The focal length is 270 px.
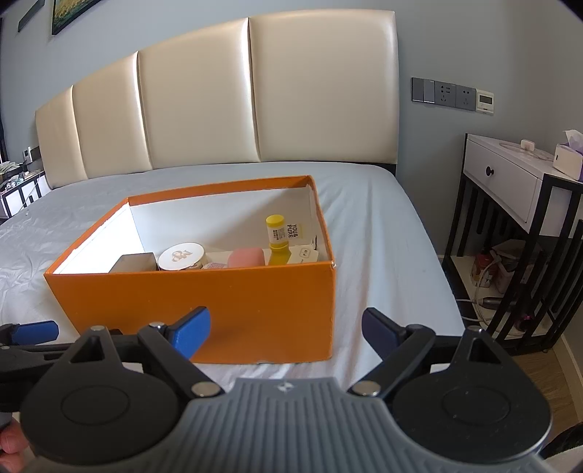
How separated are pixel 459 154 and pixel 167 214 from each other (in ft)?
3.133

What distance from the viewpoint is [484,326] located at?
2.165ft

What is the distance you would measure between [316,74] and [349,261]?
63.3cm

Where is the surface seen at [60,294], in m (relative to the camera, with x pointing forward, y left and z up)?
(0.206, 0.235, -0.050)

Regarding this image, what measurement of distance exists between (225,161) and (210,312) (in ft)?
2.667

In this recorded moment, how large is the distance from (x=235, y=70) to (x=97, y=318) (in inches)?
32.75

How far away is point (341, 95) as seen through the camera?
0.729 m

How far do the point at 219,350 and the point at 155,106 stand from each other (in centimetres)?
97.2

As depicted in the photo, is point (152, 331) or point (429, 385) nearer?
point (429, 385)

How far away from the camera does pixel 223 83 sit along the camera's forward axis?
0.772 metres

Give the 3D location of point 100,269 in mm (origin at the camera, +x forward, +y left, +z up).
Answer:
(302, 252, -32)

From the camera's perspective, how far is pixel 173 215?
39.2cm

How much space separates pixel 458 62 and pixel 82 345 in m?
1.102

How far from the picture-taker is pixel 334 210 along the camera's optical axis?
0.527m

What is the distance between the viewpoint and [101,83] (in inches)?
31.66

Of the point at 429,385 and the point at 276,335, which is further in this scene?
the point at 276,335

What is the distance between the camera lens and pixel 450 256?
1.008 metres

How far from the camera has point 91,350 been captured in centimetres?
6.9

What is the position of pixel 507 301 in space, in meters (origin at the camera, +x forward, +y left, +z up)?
(0.523, -0.566, -0.143)

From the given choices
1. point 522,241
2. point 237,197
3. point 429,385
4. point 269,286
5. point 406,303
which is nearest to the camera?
point 429,385

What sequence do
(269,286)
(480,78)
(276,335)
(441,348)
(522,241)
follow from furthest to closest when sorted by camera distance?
1. (522,241)
2. (480,78)
3. (276,335)
4. (269,286)
5. (441,348)

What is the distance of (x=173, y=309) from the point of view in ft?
0.673
